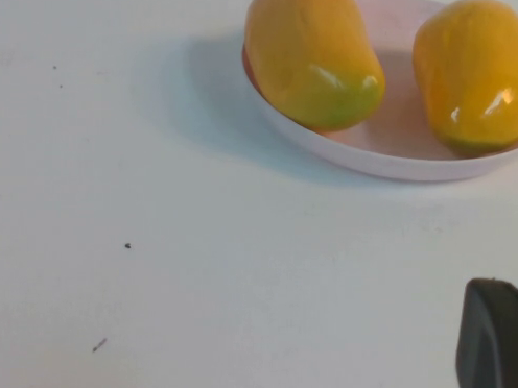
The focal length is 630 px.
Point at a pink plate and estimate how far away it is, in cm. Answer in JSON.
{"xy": [393, 145], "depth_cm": 34.7}
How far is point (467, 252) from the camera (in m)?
0.295
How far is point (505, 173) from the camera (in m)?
0.340
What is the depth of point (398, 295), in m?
0.273
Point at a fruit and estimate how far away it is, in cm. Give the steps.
Location: (313, 62)
Edge pixels: (253, 76), (366, 33)
Size in the image = sqrt((366 - 253)^2 + (76 - 33)^2) = 121 px
True size ≈ 6.3 cm
Distance = focal length * true size / size in the image = 630 * 6.3 / 121 = 32.8 cm
